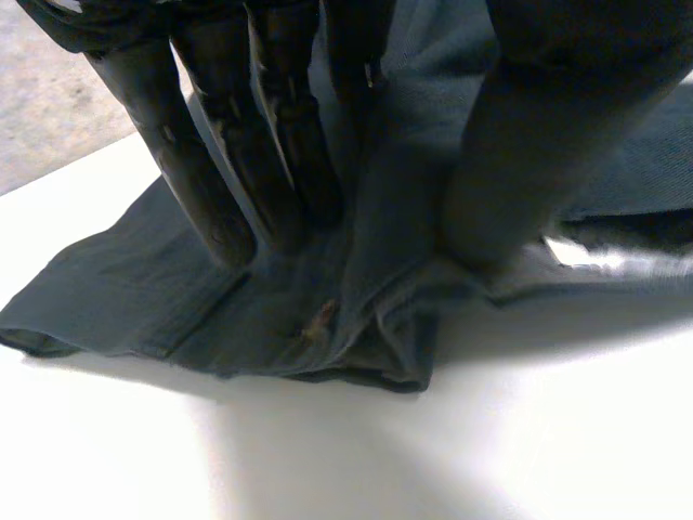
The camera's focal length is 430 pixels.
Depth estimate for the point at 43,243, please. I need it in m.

0.401 m, roughly.

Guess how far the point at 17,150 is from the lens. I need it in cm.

Its depth is about 53.9 cm.

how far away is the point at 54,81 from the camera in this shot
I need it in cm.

Approximately 55.5 cm.

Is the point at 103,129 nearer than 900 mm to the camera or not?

Yes.

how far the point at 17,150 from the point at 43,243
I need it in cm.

Looks like 22.9 cm.

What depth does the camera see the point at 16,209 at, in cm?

Looks like 48.3 cm.

